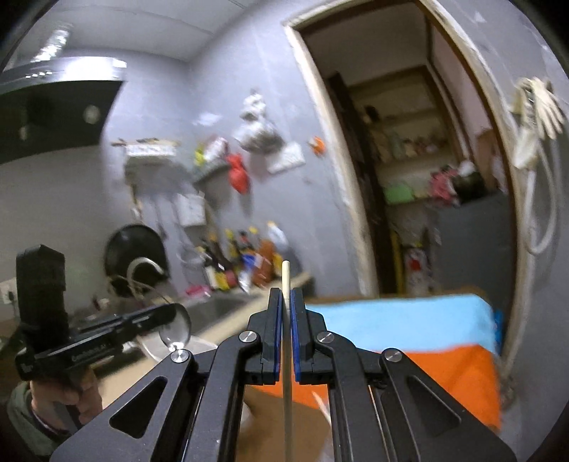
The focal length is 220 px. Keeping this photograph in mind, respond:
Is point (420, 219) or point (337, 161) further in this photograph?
point (420, 219)

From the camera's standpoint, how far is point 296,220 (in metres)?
0.929

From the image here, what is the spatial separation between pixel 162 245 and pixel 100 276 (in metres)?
0.334

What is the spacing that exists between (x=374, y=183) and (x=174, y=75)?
1.638 meters

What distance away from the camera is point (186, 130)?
1.106 metres

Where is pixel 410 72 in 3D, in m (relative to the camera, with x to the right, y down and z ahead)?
(1.197, -1.533, 1.326)

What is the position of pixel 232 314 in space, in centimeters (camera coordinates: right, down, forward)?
(-16.5, 25.6, 68.0)

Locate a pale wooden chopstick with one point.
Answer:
(286, 355)

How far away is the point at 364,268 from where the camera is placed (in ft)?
2.684

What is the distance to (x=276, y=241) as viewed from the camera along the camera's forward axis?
909 mm

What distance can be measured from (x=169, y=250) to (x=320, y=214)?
72.0 centimetres

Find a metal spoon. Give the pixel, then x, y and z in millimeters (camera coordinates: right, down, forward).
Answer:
(176, 329), at (-101, 88, 178)

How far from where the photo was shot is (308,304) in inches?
23.06

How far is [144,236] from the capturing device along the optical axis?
815 millimetres

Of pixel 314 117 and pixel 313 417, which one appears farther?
pixel 314 117

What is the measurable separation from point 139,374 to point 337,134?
1.011 meters

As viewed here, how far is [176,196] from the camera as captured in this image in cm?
102.9

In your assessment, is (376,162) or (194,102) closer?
(194,102)

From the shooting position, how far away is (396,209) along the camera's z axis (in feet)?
5.833
